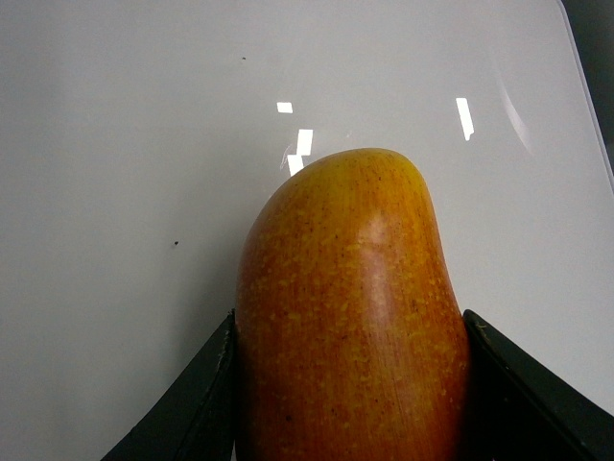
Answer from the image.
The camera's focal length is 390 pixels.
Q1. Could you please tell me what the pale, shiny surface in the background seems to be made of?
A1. It seems to be made of smooth plastic or a similar glossy material.

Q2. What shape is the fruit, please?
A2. It is a rounded oval that narrows towards the top.

Q3. Let me know how far beyond the surface at (76, 285) the surface at (221, 95) sits along the viewing direction.
A3. around 3 cm

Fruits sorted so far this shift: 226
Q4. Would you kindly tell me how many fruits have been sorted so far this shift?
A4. 226 fruits

Q5. Pick the nearer of the surface at (374, 295) and the surface at (132, 360).
A5. the surface at (374, 295)

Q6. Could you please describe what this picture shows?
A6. A ripe-looking orange-red mango sits between two black gripper fingers, in front of a glossy white surface with a few bright reflections.

Q7. Between the mango near (350, 318) and the point near (115, 144), what's closest to the camera?
A7. the mango

